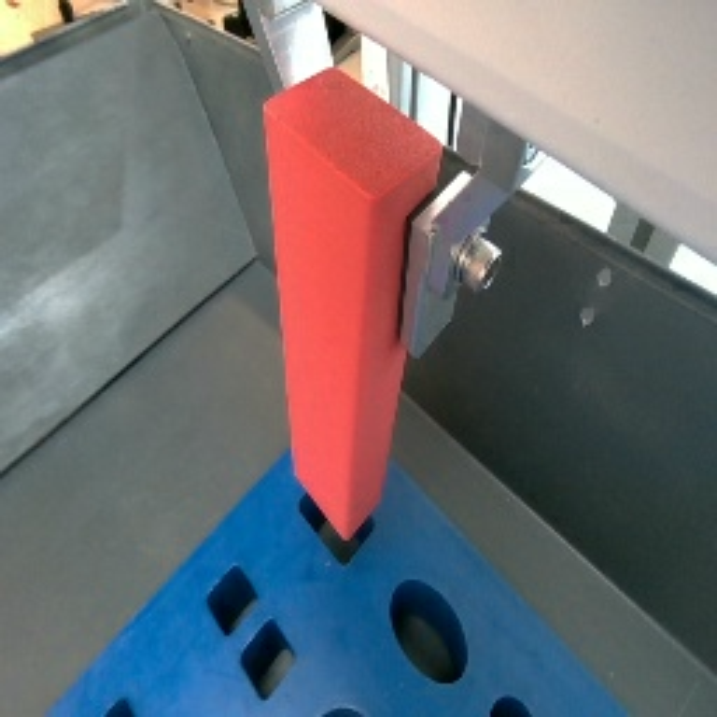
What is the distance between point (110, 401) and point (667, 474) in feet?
1.351

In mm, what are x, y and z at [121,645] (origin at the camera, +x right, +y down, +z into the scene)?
(-125, 118, 236)

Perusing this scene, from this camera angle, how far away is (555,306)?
261mm

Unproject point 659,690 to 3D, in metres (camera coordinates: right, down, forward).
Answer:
(0.182, 0.147, 0.256)

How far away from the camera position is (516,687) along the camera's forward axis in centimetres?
21.7

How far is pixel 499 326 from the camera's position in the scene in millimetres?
290

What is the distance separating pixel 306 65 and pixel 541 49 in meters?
0.080

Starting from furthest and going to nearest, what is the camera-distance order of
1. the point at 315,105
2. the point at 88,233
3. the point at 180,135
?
the point at 180,135, the point at 88,233, the point at 315,105

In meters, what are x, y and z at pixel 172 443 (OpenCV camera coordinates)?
(-0.145, 0.052, 0.355)

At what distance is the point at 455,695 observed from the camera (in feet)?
0.710

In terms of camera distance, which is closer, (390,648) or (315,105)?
(315,105)

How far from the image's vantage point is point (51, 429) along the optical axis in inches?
14.32

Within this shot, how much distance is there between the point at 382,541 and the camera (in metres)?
0.257

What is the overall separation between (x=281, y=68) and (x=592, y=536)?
0.935 ft

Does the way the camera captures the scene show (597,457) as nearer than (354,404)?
No

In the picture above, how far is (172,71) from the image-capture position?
0.429 metres

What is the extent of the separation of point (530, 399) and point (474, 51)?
246 mm

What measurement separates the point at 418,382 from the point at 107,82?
13.84 inches

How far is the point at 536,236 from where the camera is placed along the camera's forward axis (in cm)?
25.7

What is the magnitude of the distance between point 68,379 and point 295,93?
0.347 meters

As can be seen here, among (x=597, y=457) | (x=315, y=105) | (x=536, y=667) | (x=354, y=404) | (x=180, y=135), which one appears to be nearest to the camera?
(x=315, y=105)

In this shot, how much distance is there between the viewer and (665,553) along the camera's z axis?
258 millimetres

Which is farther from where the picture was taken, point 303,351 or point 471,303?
point 471,303
